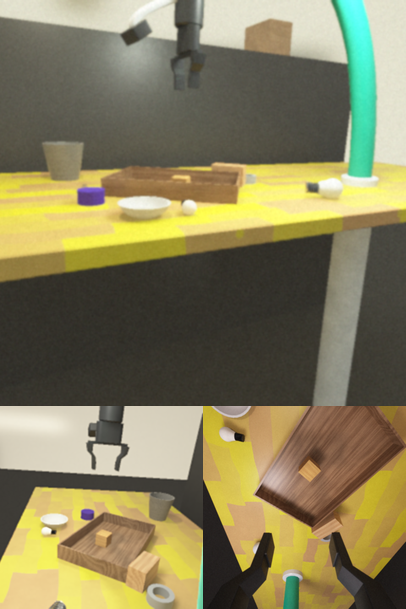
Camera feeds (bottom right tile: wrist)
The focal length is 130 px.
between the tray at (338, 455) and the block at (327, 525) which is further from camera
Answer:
Measured from the camera, the farther of the tray at (338, 455) and the block at (327, 525) is the block.
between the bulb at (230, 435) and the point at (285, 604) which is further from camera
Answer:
Measured from the camera, the farther of the bulb at (230, 435) and the point at (285, 604) is the point at (285, 604).
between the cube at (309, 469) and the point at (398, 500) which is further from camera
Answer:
Measured from the camera, the farther of the cube at (309, 469) and the point at (398, 500) is the point at (398, 500).
